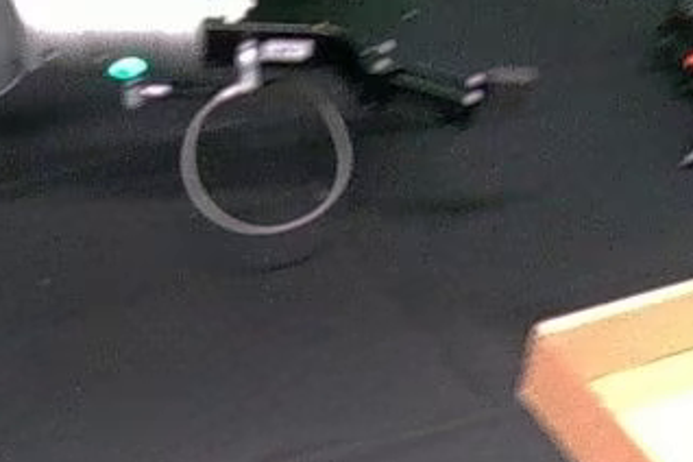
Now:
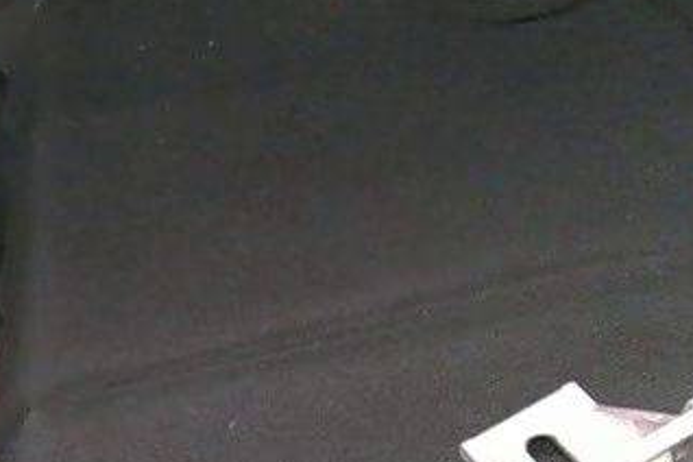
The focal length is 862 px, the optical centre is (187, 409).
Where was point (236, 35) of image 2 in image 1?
[64, 276]
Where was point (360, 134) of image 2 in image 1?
[163, 354]
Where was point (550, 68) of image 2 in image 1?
[293, 305]
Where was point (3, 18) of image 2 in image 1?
out of view
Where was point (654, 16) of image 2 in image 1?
[360, 268]
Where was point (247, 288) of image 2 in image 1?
out of view
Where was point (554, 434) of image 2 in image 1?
out of view
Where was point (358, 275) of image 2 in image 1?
out of view
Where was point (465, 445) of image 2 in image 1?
out of view
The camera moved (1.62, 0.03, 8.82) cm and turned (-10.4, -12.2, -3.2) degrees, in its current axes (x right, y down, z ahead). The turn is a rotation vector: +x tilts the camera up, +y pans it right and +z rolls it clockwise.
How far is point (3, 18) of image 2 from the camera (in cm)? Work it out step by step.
Same point in image 1: out of view, so can't triangulate
Depth ~ 41.6 cm
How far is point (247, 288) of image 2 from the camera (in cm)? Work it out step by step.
Same point in image 1: out of view, so can't triangulate
Depth ~ 27.1 cm
